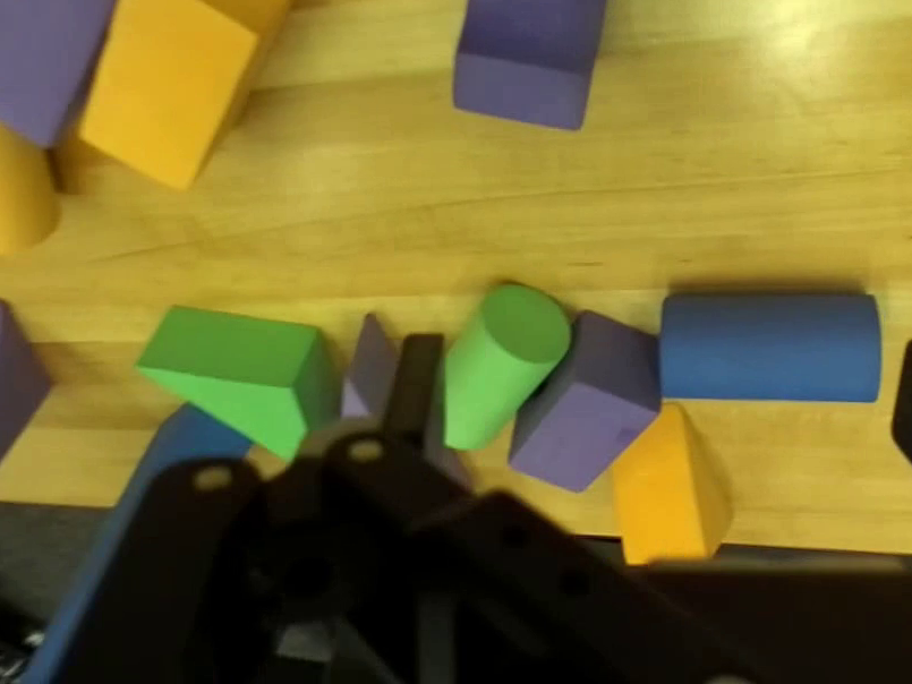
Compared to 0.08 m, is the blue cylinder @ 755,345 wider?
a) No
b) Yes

a

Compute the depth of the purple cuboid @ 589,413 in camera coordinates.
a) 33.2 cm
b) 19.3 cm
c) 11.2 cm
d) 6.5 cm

a

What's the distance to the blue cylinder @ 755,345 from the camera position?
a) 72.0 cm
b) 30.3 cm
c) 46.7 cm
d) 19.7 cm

b

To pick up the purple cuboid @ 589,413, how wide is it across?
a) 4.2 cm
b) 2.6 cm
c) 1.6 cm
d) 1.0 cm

a

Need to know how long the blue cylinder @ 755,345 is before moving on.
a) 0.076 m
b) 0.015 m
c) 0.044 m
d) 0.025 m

a

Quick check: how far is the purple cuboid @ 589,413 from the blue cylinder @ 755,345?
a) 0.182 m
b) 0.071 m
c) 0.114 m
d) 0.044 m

b

